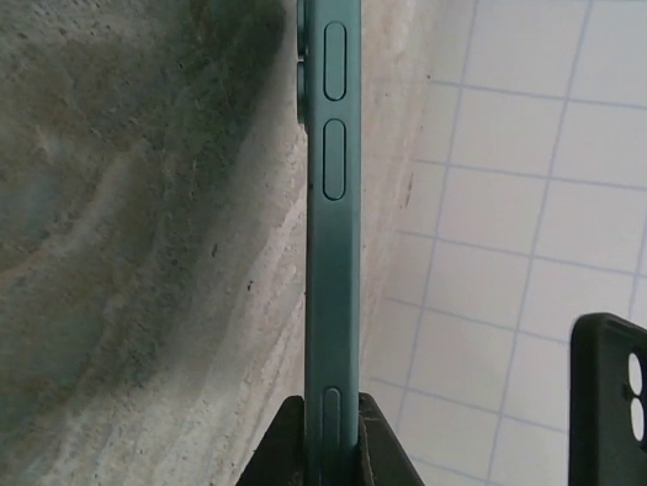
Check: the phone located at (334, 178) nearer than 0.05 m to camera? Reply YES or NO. NO
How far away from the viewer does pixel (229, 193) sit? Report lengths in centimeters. 12.2
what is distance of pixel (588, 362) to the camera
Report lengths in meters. 0.158
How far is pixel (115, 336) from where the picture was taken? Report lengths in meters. 0.091
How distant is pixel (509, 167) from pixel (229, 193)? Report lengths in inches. 15.0
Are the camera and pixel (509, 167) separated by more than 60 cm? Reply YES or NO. NO
